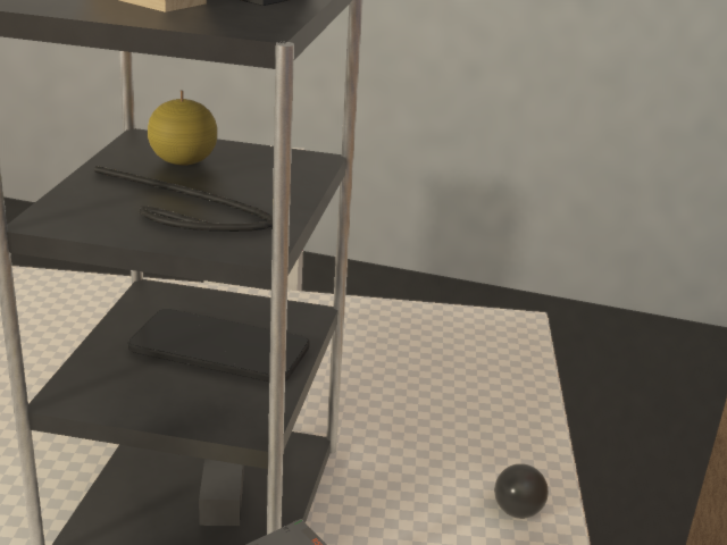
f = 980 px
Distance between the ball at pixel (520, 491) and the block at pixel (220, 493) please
30.4 centimeters
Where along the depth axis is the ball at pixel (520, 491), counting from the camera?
100.1 centimeters
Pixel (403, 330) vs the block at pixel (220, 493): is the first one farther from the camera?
Yes
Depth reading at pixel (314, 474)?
105.1 centimeters
